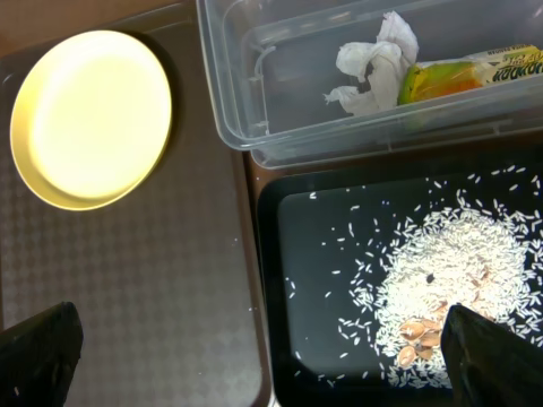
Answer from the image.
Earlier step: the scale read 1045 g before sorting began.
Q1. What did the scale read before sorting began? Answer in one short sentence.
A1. The scale read 1045 g.

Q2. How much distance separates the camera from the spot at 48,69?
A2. 375 millimetres

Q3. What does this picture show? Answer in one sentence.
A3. Two dark gripper fingers are seen from above a work surface with dark trays, a round pale yellow dish, a clear plastic bin and a scattering of white grains.

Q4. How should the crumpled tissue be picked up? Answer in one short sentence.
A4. Pinch it gently so that it doesn't tear.

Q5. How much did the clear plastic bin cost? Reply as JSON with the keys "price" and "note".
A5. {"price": null, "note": "The photo can't show what the bin cost."}

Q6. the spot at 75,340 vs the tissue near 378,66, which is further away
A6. the tissue near 378,66

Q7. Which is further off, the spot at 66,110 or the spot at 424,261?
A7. the spot at 66,110

